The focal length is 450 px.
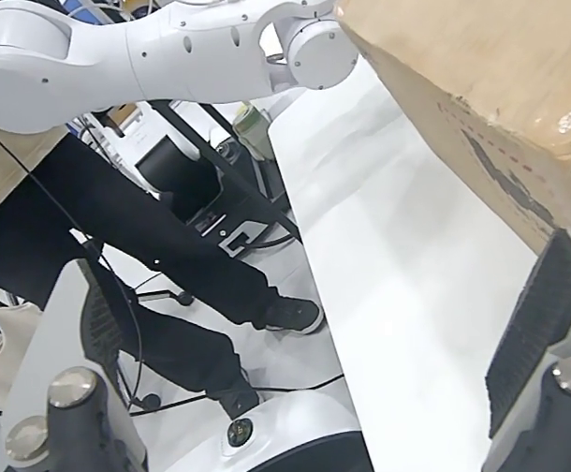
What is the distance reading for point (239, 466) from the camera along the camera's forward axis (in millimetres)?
690

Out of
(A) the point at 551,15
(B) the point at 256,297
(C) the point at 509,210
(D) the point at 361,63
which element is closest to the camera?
(A) the point at 551,15

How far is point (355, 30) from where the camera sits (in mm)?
290

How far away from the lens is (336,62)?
0.47m

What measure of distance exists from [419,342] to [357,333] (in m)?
0.06

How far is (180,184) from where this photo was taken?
1593 millimetres

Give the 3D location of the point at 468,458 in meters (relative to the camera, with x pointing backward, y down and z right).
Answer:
(-0.256, 0.131, 0.104)

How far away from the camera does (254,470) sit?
2.202 ft

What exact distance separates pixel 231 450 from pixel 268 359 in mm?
558

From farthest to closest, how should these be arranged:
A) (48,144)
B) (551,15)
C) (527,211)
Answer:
1. (48,144)
2. (527,211)
3. (551,15)

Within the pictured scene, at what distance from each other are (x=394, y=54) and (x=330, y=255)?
24.5 centimetres

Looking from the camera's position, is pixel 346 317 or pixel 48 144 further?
pixel 48 144

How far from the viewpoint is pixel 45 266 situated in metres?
0.92

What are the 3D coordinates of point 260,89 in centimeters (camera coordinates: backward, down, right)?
(-48.4, -15.0, -3.0)

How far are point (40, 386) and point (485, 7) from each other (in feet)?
0.65

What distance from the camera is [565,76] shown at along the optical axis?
12.7cm

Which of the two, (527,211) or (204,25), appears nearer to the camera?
(527,211)

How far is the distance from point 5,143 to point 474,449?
0.88 meters

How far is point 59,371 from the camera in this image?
9.1 cm

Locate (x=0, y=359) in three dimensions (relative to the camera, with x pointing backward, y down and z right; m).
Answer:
(-1.279, 0.335, -0.759)

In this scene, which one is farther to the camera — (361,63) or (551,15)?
(361,63)

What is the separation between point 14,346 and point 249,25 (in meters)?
1.22

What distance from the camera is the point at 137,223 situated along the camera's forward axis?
1022mm
